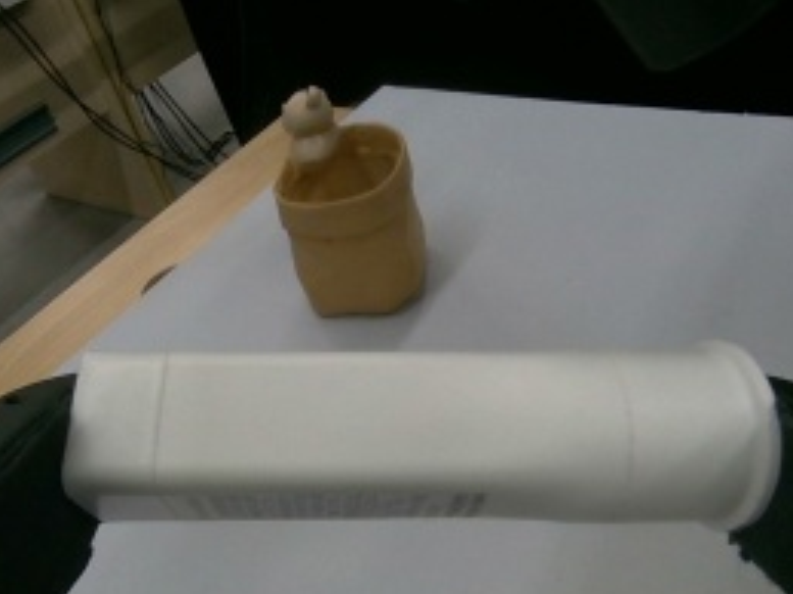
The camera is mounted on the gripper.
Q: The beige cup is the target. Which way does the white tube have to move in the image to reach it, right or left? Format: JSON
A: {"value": "left"}
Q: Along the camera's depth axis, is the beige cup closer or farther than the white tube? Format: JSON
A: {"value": "farther"}
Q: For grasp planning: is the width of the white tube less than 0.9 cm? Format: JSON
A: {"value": false}
